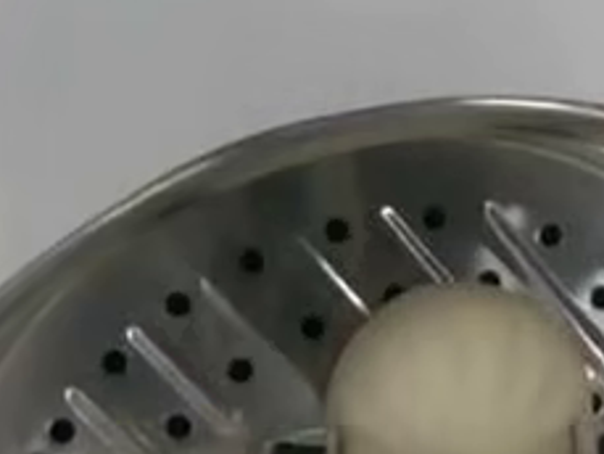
1. How much distance separates the camera from the surface at x=75, y=368?
Options: 106.7 centimetres | 39.3 centimetres | 23.8 centimetres | 64.7 centimetres
23.8 centimetres
2. How much distance separates the camera from the surface at x=243, y=85?
Options: 7.2 centimetres | 38.7 centimetres | 12.6 centimetres | 22.1 centimetres
38.7 centimetres
3. How much distance separates the camera from the surface at x=399, y=75?
Options: 39.1 centimetres | 80.3 centimetres
39.1 centimetres
4. How much distance separates the camera from the surface at x=523, y=72?
Options: 39.5 centimetres | 133.8 centimetres | 59.3 centimetres | 89.1 centimetres
39.5 centimetres
